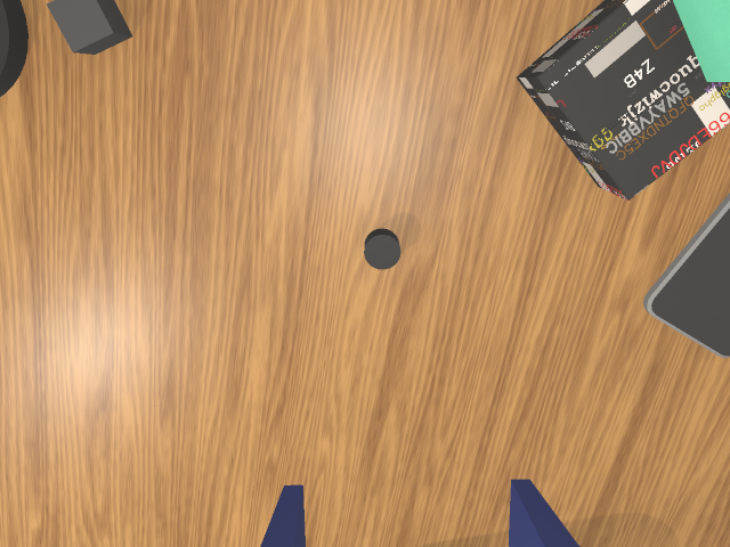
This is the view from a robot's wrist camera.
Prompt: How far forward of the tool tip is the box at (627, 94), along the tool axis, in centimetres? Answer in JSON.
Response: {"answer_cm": 17.3}

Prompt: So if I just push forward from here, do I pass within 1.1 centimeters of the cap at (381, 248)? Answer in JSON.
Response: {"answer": false}

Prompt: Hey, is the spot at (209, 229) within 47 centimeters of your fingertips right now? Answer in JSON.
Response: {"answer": true}

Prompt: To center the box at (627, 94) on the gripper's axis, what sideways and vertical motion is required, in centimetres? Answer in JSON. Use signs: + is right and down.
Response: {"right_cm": 12.4, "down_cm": -10.8}

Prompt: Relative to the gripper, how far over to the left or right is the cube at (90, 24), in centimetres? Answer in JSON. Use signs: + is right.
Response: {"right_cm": -14.4}

